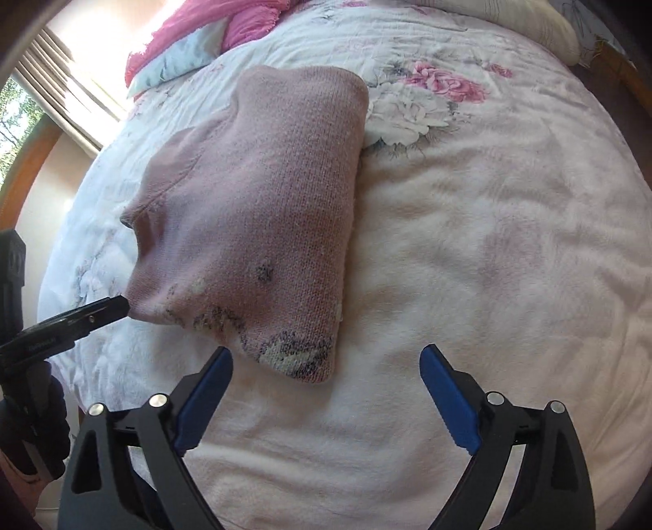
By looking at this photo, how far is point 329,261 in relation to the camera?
15.3 centimetres

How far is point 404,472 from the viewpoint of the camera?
13.0cm

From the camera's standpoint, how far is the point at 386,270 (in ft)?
0.593

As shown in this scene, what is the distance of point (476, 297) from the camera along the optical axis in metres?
0.158

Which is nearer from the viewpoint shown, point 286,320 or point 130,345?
point 286,320

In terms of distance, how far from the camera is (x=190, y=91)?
420mm

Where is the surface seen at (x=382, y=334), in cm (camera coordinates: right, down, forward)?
(3.9, 4.0, 16.8)

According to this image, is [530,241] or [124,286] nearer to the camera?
[530,241]

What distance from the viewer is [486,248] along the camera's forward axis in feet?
0.544

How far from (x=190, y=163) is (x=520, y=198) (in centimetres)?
31.7

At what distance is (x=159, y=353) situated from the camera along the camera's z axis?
21.9cm

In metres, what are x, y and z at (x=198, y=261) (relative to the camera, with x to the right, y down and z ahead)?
(-0.097, -0.012, 0.173)

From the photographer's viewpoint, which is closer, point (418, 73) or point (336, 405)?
point (336, 405)

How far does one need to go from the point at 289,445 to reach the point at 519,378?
0.590 feet

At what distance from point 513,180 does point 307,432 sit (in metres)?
0.283

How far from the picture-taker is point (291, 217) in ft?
0.476

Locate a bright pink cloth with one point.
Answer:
(247,26)

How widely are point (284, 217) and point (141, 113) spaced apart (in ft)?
2.542

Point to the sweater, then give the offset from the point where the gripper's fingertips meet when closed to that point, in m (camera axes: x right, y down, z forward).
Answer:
[265, 195], offset (-0.039, -0.088, 0.020)
